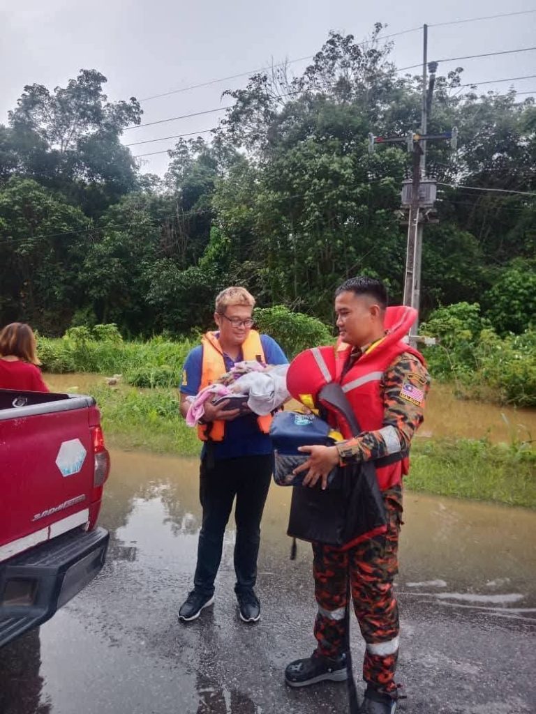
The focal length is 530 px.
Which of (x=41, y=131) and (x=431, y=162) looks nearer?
(x=431, y=162)

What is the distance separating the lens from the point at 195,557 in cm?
373

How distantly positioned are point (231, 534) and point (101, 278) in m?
20.2

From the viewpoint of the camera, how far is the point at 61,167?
25.5 m

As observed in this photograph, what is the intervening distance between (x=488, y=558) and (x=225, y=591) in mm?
1934

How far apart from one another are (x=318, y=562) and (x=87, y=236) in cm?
2408

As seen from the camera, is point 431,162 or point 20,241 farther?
point 20,241

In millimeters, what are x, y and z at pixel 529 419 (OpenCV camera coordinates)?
(4987, 1192, 10070)

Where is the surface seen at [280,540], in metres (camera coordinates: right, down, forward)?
(0.09, 1.41, 4.05)

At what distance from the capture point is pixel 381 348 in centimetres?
210

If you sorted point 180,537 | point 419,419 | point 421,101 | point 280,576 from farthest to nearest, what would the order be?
1. point 421,101
2. point 180,537
3. point 280,576
4. point 419,419

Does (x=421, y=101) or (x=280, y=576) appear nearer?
(x=280, y=576)

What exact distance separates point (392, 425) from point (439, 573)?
2061mm

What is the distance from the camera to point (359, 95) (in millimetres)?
18203

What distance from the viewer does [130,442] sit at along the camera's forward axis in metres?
6.89

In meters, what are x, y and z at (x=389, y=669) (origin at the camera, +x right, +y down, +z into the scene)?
(0.49, 1.26, 2.12)

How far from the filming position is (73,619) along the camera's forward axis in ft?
9.55

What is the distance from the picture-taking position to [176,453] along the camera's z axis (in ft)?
21.1

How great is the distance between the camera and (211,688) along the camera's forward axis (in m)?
2.37

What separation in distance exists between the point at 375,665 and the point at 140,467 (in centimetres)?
427

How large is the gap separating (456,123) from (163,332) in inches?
527

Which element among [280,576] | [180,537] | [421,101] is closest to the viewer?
[280,576]

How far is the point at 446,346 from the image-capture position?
14.8 metres
